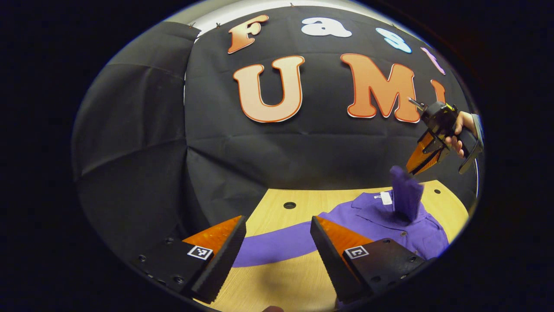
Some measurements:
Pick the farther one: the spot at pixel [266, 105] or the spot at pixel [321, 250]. The spot at pixel [266, 105].
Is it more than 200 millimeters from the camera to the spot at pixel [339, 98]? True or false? True.
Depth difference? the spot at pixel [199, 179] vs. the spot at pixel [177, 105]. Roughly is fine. 155 millimeters.
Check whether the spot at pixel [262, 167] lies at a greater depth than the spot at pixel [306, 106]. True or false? True.
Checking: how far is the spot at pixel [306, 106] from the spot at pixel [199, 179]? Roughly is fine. 685 millimeters.
